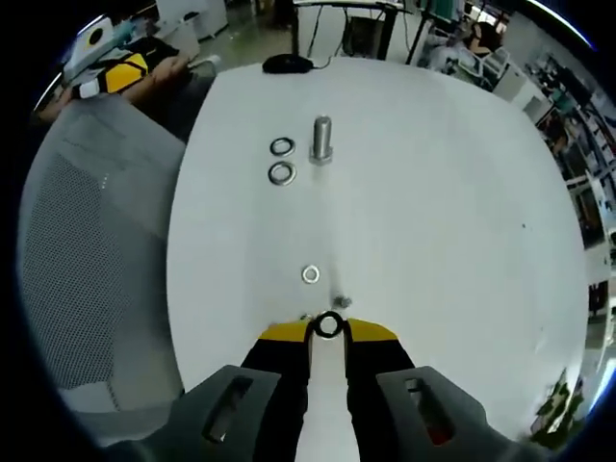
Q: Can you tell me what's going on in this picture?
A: A gripper with black and yellow fingers holds a small ring over a white table with bolts and washers on it, in a cluttered workspace.
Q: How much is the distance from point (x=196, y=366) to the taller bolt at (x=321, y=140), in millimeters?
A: Best guess: 314 mm.
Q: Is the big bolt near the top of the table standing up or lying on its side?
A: The big bolt is standing upright on its head.
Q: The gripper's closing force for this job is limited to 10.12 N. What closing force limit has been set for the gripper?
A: The gripper's closing force is limited to 10.12 N.
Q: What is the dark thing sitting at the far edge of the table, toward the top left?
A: A black computer mouse
